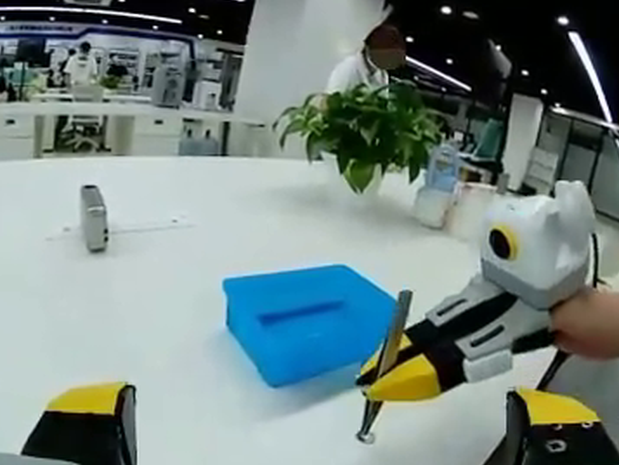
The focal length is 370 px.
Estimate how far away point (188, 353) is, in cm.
31.6
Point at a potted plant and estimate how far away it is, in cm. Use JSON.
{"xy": [377, 129], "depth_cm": 79.0}
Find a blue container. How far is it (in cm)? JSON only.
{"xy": [302, 323], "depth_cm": 40.1}
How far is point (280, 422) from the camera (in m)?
0.26
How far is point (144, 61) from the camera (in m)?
5.07
